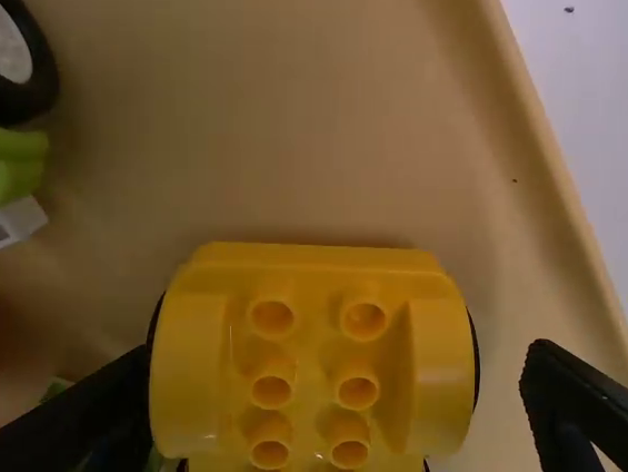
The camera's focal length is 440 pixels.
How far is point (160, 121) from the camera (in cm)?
8.6
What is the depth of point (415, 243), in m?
0.10
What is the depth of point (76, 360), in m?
0.10
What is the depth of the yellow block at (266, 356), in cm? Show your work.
True size ≈ 5.6 cm
Edges: (151, 356), (474, 356)
Size in the image = 474 − 151 = 323 px
Distance = focal length × true size / size in the image = 440 × 5.6 / 323 = 7.6 cm
